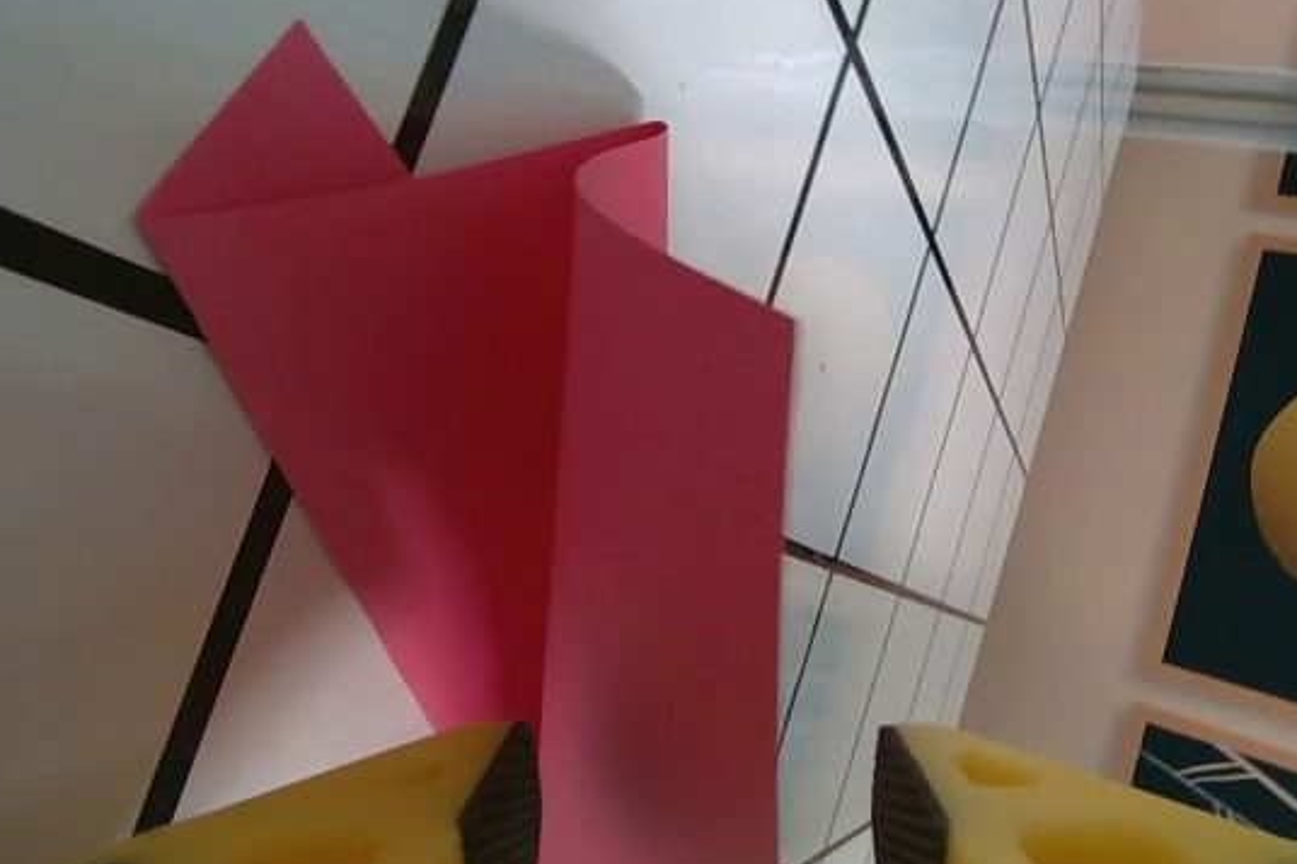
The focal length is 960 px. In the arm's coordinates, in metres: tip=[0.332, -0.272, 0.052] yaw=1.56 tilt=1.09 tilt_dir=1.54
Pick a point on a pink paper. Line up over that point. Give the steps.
Pink paper: pixel (521, 417)
Spot straight below the gripper: (394, 638)
Gap right in the image ≈ 0.017 m
Gap up in the image ≈ 0.023 m
Image right, in the arm's axes = (cos(yaw), sin(yaw)) = (cos(1.56), sin(1.56)) = (0.011, 1.000)
Image up, in the arm's axes = (-sin(yaw), cos(yaw)) = (-1.000, 0.011)
Move = gap right × image right + gap up × image up = 0.017 × (0.011, 1.000) + 0.023 × (-1.000, 0.011) = (-0.023, 0.017) m
Target = tip + move = (0.332, -0.272) + (-0.023, 0.017) = (0.309, -0.255) m
Distance to move = √((-0.023)² + 0.017²) = 0.029 m
Lined up before the move (within 0.02 m)? 0.029 ≥ 0.02, so no
